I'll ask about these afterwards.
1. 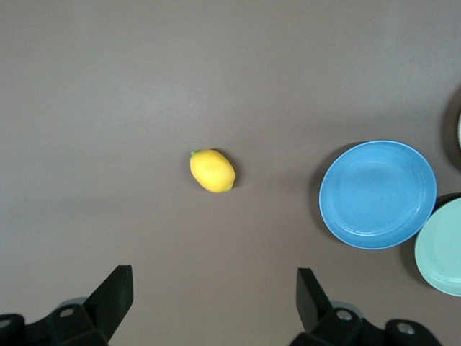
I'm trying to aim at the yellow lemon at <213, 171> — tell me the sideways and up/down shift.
0.022 meters left, 0.044 meters up.
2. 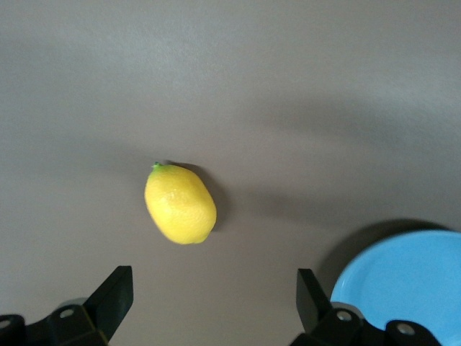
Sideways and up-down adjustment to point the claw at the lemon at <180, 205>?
0.039 meters left, 0.026 meters up.
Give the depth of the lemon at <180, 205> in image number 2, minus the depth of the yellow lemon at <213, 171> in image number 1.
-0.198 meters.
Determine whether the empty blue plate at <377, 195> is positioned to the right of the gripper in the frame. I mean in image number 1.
Yes.
